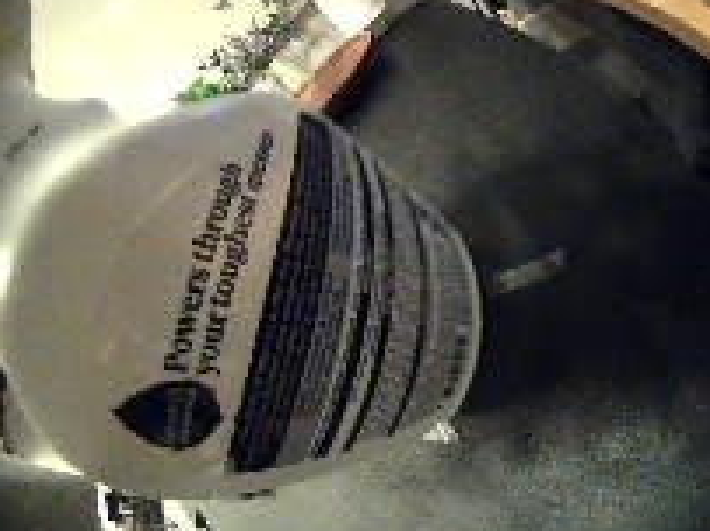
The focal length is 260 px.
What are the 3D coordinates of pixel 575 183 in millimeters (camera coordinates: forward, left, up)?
(100, -108, 40)

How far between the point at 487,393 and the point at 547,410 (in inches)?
1.07

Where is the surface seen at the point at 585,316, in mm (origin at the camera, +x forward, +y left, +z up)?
(83, -93, -22)

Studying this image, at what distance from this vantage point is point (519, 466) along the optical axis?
7.9 cm

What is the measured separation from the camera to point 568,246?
0.316 ft

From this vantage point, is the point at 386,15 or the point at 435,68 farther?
the point at 386,15

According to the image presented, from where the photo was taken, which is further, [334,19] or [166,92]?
[166,92]

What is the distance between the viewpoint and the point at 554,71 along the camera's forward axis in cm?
12.1

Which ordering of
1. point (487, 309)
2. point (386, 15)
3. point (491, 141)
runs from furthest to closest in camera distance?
1. point (386, 15)
2. point (491, 141)
3. point (487, 309)

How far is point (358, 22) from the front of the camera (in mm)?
362

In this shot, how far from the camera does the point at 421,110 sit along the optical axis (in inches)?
8.45

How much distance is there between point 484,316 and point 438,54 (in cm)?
28.7

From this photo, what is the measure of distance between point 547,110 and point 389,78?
235 millimetres

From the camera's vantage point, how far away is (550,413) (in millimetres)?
80

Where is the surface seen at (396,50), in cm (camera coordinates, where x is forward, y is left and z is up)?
(31.9, -6.0, 32.2)

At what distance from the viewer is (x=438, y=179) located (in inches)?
6.66

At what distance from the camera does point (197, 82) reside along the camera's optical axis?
16.55 inches

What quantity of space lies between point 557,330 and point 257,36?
2.125 ft

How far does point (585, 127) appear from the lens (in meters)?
0.100

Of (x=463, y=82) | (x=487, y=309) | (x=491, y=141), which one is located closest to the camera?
(x=487, y=309)

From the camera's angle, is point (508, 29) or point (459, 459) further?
point (508, 29)

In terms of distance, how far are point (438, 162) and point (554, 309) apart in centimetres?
12.6

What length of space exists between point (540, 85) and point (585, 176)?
8.5 cm
